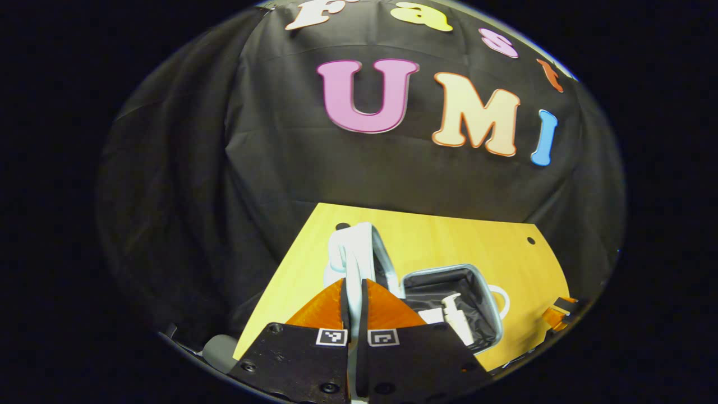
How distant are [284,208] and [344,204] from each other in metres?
0.278

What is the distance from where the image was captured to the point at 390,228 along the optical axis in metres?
0.619

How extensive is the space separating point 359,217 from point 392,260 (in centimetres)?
23.2

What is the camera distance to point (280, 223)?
0.794m

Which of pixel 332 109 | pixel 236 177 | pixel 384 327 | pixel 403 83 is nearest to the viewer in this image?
pixel 384 327

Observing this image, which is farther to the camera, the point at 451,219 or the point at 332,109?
the point at 451,219

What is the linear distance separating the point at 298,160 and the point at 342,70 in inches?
15.82

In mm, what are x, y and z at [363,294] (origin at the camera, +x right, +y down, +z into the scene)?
(3, 68, 107)

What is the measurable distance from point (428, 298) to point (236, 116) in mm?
895

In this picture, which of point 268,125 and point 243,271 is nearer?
point 268,125

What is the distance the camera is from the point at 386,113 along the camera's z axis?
1.529 feet

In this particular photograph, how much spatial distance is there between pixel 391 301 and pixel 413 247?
48.2cm

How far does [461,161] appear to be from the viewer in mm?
524

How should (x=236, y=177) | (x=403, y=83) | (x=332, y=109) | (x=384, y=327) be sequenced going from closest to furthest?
(x=384, y=327) < (x=403, y=83) < (x=332, y=109) < (x=236, y=177)

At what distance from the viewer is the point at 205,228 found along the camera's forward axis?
487 millimetres

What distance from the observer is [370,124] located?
1.647ft

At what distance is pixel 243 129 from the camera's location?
0.517 meters

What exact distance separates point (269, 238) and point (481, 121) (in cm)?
105.7

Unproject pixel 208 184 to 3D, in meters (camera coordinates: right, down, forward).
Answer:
(-0.536, -0.083, 0.473)

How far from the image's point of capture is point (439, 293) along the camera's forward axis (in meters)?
0.370

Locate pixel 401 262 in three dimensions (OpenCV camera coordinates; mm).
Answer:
(126, 189, 492)

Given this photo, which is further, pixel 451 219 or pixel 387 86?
pixel 451 219

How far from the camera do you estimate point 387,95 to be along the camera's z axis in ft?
1.399
